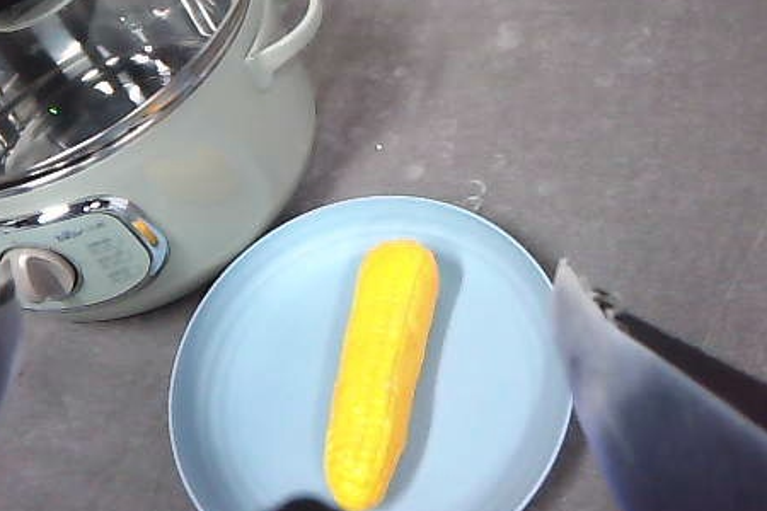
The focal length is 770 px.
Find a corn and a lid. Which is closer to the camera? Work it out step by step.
Corn: pixel (394, 298), depth ≈ 37.3 cm
Lid: pixel (28, 96), depth ≈ 53.3 cm
Compare the depths: 37.3 < 53.3
Closer to the camera: corn
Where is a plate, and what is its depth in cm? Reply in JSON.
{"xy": [254, 367], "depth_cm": 41.3}
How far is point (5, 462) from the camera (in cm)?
42.9
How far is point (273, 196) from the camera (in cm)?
44.9
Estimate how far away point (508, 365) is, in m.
0.37
